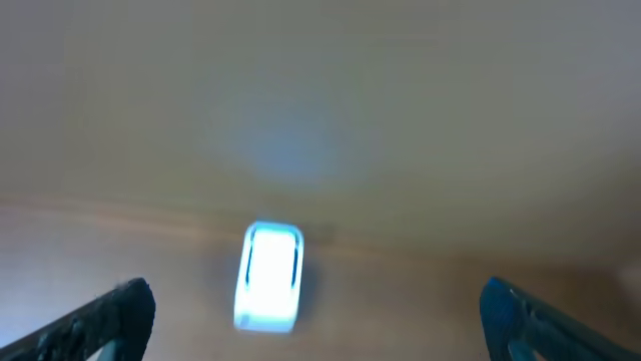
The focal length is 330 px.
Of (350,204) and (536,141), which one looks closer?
(536,141)

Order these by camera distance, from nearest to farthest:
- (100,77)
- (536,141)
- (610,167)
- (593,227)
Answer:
(100,77)
(536,141)
(610,167)
(593,227)

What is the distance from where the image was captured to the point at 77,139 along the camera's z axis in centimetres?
43.8

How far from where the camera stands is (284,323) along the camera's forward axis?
475 mm

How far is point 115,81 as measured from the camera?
377 mm

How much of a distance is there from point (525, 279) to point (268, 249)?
563 millimetres

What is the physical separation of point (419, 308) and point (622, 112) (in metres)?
0.42

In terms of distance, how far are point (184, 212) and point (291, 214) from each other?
0.18m

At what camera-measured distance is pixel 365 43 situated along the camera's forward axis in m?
0.35

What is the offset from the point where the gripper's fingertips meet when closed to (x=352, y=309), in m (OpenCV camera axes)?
(0.055, 0.188, 0.467)

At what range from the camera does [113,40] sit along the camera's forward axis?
1.123 feet

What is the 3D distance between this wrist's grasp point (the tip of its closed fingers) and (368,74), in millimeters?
323

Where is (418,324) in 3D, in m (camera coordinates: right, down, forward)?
(0.171, 0.252, 0.570)

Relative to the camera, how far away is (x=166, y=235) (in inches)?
22.92

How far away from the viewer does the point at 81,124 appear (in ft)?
1.38

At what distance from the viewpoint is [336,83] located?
380 mm

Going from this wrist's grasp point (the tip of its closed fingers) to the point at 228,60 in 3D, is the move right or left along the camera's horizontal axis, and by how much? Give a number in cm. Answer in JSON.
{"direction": "left", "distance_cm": 10.1}

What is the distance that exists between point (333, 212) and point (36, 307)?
455 mm

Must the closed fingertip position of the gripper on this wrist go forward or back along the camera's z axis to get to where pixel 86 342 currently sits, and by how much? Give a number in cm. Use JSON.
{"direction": "back", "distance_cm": 2.7}

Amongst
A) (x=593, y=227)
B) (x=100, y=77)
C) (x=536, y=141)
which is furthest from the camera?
(x=593, y=227)

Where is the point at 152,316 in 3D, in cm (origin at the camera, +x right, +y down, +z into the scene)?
(-4.9, 3.9, 9.4)

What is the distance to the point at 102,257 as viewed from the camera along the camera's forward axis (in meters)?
0.53

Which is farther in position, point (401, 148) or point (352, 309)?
point (352, 309)

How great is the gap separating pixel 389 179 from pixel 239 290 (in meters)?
0.27

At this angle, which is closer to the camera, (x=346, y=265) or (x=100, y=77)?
(x=100, y=77)

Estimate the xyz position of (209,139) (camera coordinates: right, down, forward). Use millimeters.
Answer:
(-151, -56, 440)

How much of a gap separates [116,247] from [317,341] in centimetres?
37.1
